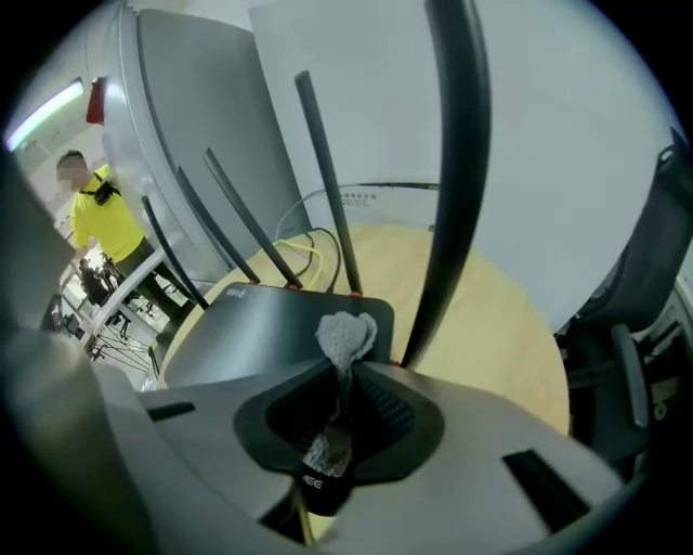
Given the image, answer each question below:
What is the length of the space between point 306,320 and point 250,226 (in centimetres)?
12.1

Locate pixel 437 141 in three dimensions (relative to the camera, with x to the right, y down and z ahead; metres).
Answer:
(0.172, -0.250, 0.229)

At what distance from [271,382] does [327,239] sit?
0.32m

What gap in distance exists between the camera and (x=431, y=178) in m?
0.28

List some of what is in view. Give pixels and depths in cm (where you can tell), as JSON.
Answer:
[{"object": "router", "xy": [261, 326], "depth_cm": 15.8}, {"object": "small grey cloth", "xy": [347, 335], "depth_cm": 10.5}, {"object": "office chair", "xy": [635, 359]}]

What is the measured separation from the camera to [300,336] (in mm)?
142

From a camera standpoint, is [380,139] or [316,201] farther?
[316,201]

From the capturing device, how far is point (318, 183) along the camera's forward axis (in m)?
0.42

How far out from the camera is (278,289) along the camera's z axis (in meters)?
0.19

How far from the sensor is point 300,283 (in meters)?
0.21

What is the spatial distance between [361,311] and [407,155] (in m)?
0.32

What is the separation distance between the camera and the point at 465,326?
0.16m

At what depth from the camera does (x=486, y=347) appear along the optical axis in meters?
0.13

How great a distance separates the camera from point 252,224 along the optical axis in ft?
0.54

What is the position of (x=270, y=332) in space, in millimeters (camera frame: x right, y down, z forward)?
(-76, 58, 151)

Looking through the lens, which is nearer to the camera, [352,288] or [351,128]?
[352,288]

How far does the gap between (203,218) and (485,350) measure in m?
0.37
